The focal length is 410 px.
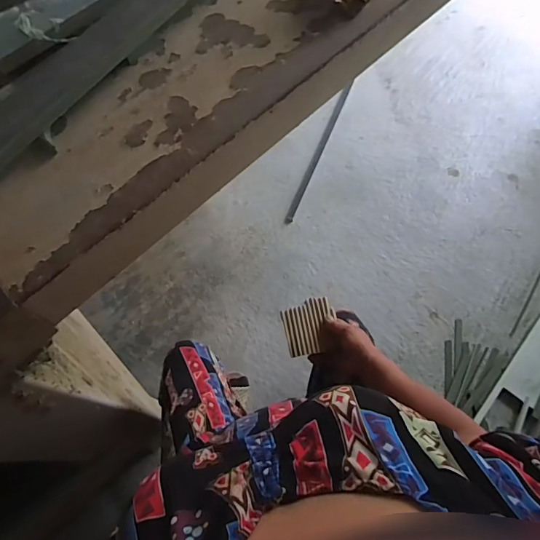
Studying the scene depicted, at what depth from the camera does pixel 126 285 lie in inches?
52.34

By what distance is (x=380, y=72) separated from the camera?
1658 millimetres

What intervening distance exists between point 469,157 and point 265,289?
888mm

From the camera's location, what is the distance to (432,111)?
5.177 ft

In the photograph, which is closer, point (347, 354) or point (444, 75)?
point (347, 354)

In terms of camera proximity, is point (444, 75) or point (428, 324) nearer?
point (428, 324)

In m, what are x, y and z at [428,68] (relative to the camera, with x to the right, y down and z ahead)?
(0.636, -0.809, 1.662)

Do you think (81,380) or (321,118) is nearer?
(81,380)

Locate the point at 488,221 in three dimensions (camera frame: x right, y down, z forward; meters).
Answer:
(0.735, -0.163, 1.389)

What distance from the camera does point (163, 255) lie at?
1366 mm

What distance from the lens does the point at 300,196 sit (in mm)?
1415

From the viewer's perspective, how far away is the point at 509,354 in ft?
3.95

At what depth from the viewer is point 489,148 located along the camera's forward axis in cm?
150.6

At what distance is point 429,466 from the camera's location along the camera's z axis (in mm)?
274

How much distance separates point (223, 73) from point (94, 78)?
0.14m

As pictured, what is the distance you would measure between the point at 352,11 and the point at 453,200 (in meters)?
1.07

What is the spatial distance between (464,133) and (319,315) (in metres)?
1.17

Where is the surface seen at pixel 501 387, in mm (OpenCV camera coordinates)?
(648, 329, 1156)

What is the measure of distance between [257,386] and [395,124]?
110.3cm

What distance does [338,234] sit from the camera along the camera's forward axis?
136.0 cm

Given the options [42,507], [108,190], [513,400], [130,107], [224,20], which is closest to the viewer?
[108,190]

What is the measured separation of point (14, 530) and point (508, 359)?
4.246 ft

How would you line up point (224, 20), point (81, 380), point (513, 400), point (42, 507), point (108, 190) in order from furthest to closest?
point (513, 400)
point (42, 507)
point (81, 380)
point (224, 20)
point (108, 190)
